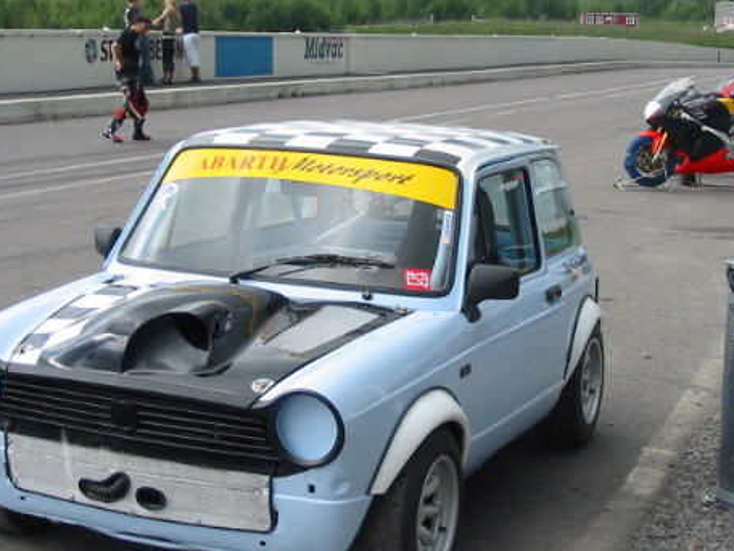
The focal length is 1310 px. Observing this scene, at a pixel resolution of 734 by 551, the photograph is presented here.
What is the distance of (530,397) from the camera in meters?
5.57

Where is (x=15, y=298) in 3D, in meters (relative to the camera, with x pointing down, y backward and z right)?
(0.16, -8.94, -2.41)

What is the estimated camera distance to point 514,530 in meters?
5.25

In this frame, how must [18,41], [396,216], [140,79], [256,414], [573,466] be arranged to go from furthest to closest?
[18,41]
[140,79]
[573,466]
[396,216]
[256,414]

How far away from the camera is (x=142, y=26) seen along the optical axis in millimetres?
20260

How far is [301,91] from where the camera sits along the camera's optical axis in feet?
98.4

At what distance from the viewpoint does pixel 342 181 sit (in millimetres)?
5287

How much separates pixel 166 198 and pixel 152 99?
66.2ft

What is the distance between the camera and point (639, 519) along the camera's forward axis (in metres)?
5.43

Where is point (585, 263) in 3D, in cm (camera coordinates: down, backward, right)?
(-6, -637, 106)

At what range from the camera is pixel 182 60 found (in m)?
29.9

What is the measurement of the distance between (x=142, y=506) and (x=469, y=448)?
1251mm

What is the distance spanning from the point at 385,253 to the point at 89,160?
12916 millimetres

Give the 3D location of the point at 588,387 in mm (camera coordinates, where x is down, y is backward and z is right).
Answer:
(549, -6448, 1087)

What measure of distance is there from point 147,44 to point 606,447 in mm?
21959

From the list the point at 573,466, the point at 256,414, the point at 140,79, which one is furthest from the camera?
the point at 140,79

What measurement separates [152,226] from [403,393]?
66.0 inches

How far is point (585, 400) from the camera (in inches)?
251

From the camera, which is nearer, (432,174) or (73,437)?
(73,437)

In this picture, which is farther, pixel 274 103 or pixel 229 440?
pixel 274 103

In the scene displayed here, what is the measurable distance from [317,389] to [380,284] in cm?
103

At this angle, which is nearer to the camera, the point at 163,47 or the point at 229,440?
the point at 229,440

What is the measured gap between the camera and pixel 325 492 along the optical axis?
4029 millimetres
